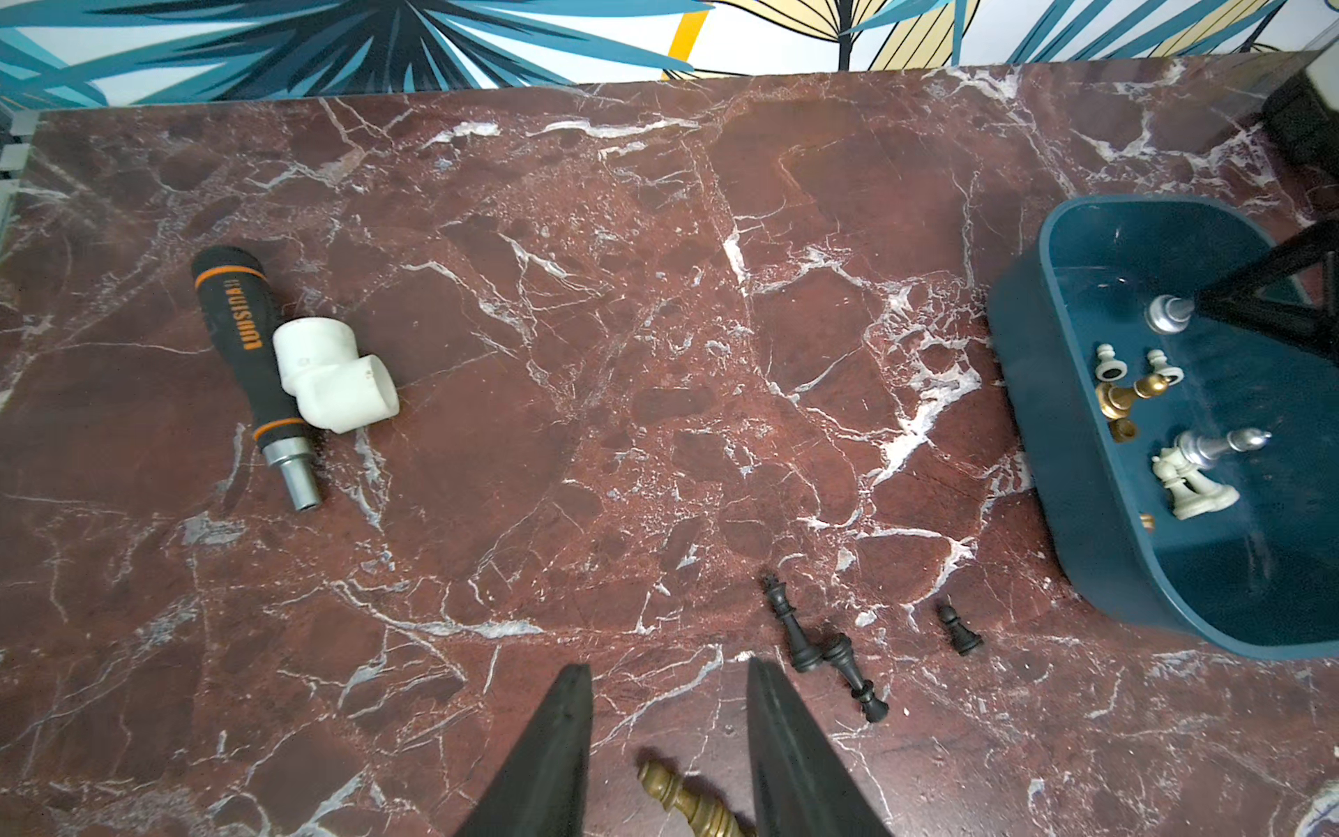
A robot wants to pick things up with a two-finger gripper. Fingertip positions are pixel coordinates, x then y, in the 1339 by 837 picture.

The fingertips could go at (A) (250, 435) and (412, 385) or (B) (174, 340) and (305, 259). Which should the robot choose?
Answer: A

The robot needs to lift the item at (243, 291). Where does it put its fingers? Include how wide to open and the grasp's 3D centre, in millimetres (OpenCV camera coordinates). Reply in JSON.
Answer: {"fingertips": [[235, 401], [380, 334]], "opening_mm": 83, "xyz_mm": [-211, -27, 276]}

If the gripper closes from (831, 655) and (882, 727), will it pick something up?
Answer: No

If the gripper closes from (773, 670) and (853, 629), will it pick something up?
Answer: Yes

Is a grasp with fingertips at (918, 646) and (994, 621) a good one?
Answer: Yes

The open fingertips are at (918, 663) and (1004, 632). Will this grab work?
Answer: Yes

